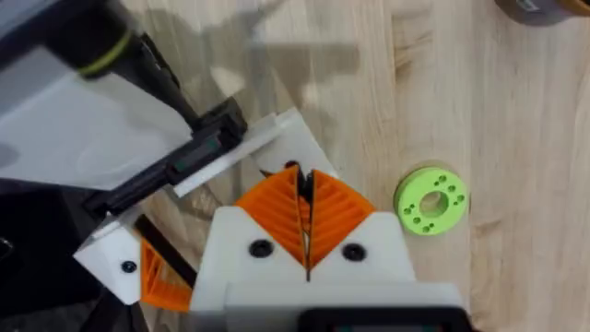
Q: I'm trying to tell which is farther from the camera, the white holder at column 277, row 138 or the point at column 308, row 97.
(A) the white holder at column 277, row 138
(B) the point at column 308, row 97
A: B
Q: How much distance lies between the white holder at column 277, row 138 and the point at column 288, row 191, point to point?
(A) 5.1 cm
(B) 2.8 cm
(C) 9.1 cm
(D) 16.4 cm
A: A
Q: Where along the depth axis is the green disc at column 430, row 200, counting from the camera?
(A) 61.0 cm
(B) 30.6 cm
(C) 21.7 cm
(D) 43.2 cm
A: D
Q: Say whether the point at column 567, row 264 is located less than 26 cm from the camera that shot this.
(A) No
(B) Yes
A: A
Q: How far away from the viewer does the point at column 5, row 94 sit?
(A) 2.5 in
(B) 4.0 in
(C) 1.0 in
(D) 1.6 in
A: B
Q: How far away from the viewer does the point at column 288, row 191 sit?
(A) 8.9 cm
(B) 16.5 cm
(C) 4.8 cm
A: B
